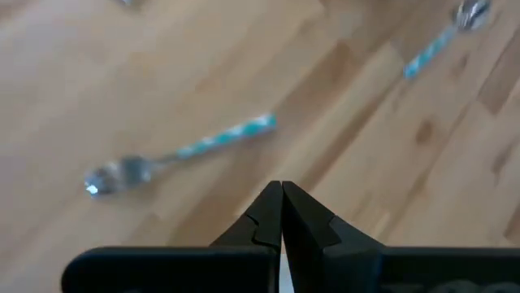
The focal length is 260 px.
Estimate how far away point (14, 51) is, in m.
0.23
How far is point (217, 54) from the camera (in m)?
0.27
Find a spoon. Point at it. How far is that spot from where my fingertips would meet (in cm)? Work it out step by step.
Where the fingertips would meet: pixel (286, 195), depth ≈ 11.0 cm
Spoon: pixel (128, 172), depth ≈ 23.6 cm
Forward = object depth - fingertip depth = 23.6 - 11.0 = 12.6 cm
Right of the fingertips ≈ -13.0 cm
Down from the fingertips ≈ 0.2 cm
Distance = sqrt(forward^2 + right^2 + down^2) = sqrt(12.6^2 + (-13.0)^2 + 0.2^2) = 18.1 cm
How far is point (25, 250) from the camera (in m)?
0.21
